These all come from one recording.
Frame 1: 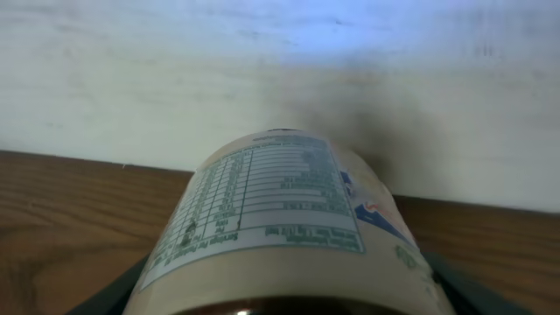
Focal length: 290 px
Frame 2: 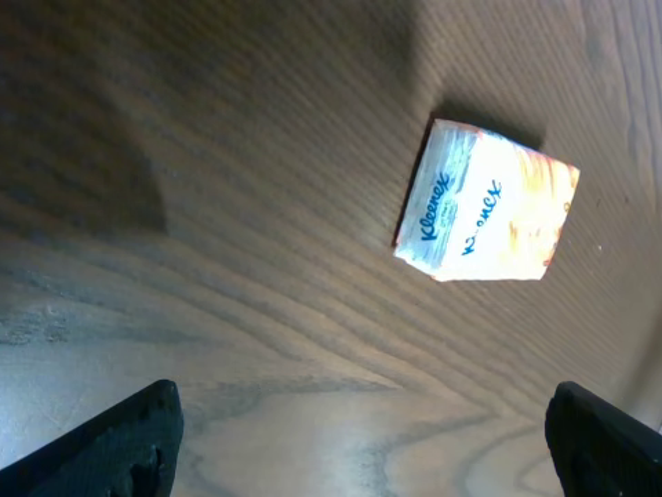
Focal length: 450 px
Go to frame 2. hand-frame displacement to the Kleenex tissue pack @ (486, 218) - 44 mm right; 13 mm up; 75 mm forward
